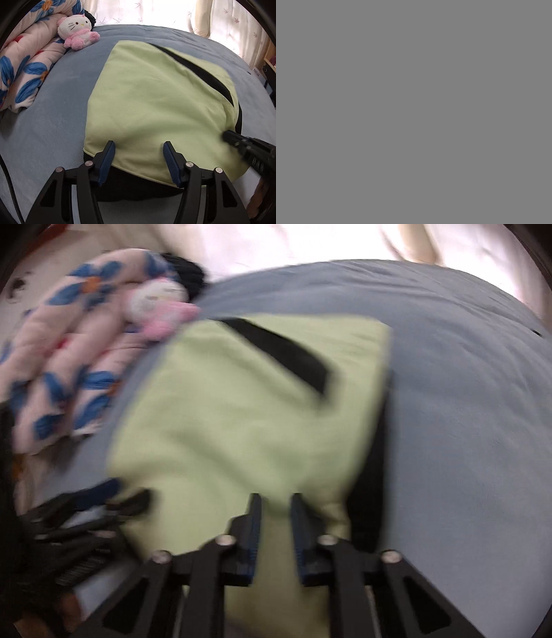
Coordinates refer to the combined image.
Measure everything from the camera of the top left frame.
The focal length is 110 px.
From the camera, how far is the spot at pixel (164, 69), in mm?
approx. 186 millimeters
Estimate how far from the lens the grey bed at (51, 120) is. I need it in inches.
approx. 7.2 inches
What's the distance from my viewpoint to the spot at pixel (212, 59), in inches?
approx. 14.5 inches
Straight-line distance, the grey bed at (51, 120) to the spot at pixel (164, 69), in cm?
approx. 26.5 centimeters
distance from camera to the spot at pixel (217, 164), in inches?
approx. 4.8 inches
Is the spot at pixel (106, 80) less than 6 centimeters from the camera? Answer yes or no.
no
